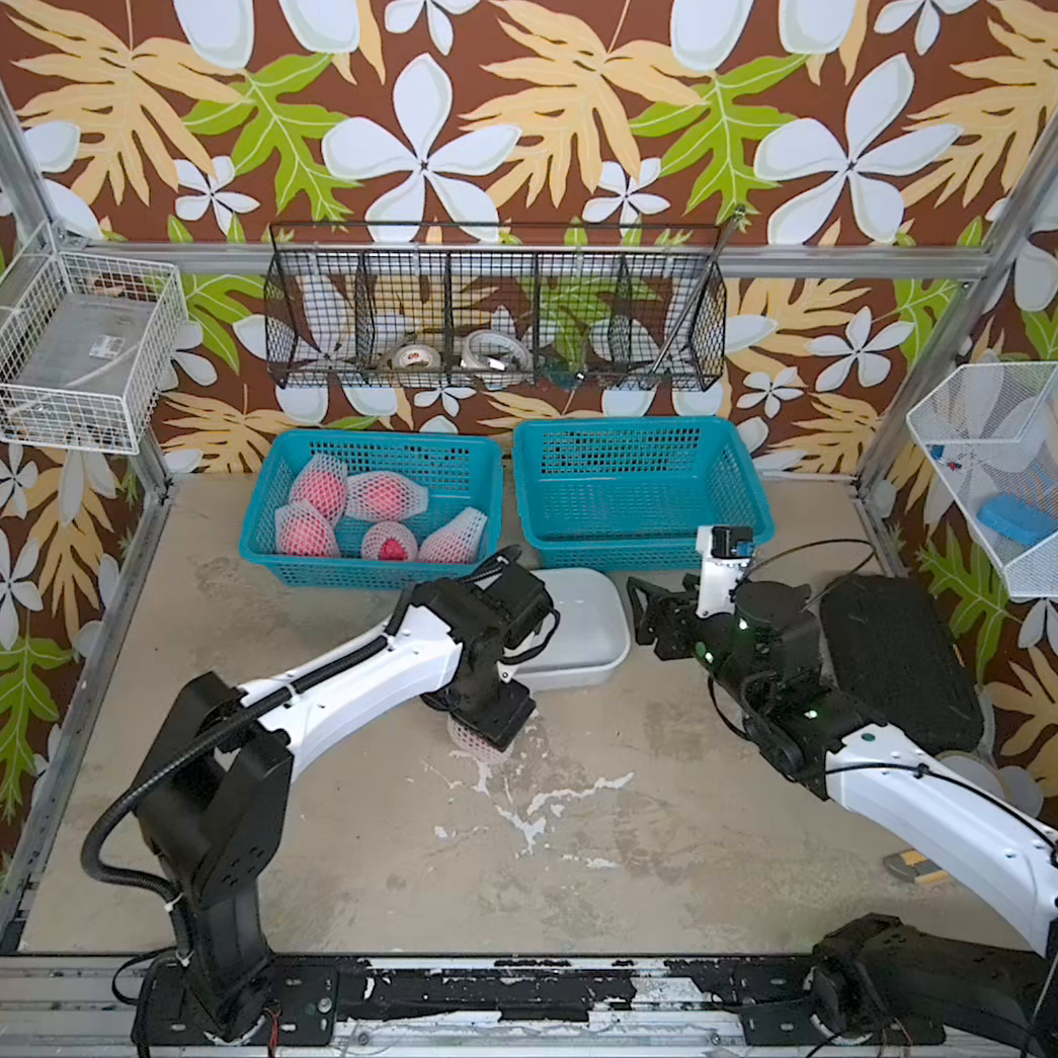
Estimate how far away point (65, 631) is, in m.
1.01
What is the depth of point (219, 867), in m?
0.46
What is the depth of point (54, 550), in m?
0.98
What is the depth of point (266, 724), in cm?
48.0
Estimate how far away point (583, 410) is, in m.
1.17
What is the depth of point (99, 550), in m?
1.11
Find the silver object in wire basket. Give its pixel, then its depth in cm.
(495, 348), 100.8 cm
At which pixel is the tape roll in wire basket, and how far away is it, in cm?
(410, 355), 98.0 cm
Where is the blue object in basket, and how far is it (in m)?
(1015, 517), 0.804 m
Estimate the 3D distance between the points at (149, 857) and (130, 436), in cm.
47.1
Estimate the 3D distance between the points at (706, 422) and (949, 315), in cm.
34.9
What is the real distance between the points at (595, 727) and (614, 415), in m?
0.51
